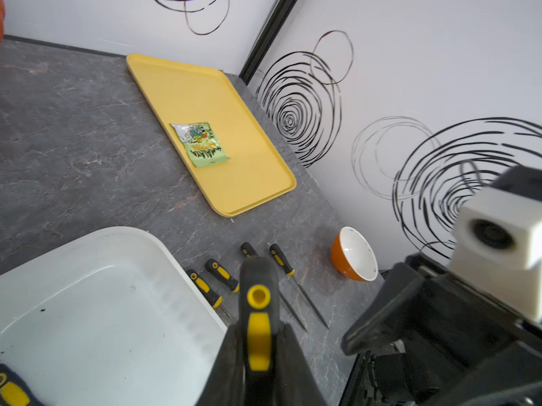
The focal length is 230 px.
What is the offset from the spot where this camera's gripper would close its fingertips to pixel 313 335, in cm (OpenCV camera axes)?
(7.7, 16.1, 29.8)

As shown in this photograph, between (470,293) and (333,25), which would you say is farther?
(333,25)

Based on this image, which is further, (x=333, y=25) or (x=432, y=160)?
(x=333, y=25)

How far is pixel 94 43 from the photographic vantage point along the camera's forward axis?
427mm

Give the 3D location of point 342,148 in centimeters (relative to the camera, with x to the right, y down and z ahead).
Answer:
(20.3, -14.7, 66.9)

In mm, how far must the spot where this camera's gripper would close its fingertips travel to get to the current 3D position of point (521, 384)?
140

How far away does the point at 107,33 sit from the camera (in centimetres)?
43.1

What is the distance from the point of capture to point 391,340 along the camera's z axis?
0.628 feet

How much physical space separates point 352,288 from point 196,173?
40.9 cm

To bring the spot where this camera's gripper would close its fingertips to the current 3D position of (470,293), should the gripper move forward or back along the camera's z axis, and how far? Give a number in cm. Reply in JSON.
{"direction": "forward", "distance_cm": 6.9}

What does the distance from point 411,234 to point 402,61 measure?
1.313 feet

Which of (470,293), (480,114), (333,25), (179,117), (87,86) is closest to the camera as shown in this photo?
(470,293)

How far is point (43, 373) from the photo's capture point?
0.18 m

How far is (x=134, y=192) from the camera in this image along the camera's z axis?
0.32 meters

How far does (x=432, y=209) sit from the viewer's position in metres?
0.59

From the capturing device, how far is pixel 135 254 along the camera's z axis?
0.26 metres

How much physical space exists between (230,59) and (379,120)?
1.507ft

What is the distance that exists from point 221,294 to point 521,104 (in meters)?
0.64

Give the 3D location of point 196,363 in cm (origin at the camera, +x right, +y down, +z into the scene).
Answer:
(-8.9, 17.8, 26.1)

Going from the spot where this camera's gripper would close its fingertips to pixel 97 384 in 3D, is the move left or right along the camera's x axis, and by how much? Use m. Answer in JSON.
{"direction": "left", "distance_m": 0.159}

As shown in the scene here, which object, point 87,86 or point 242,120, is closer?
point 87,86

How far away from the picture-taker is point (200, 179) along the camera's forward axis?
0.39 metres

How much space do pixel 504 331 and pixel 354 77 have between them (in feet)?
1.99

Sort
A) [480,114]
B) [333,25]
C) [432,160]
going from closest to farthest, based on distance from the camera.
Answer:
[480,114] → [432,160] → [333,25]

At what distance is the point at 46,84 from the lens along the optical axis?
322 millimetres

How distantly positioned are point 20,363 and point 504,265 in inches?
14.20

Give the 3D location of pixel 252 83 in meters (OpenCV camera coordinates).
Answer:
(-0.066, -0.385, 0.781)
